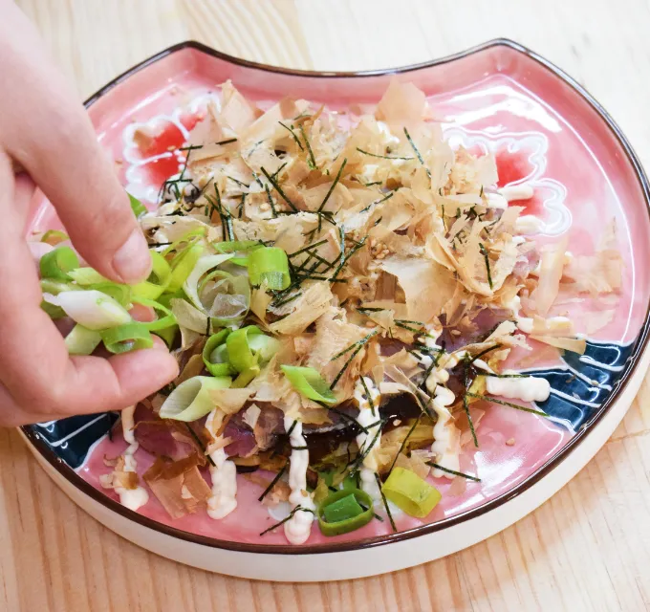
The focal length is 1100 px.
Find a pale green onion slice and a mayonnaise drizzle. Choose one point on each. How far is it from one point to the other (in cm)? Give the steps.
Pale green onion slice: pixel (92, 309), depth ≈ 29.8 cm
Mayonnaise drizzle: pixel (298, 486), depth ≈ 32.6 cm
Difference in the image plane ≈ 7.6 cm
Depth difference = 32.6 - 29.8 = 2.8 cm
Total distance = √(difference in the image plane² + depth difference²) = √(7.6² + 2.8²) = 8.1 cm
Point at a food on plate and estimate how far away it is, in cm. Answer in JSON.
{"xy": [326, 311], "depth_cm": 33.4}
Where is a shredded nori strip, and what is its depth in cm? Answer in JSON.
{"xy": [508, 404], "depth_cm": 34.1}
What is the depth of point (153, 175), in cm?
40.6
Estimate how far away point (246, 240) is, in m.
0.354
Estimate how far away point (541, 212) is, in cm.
38.5
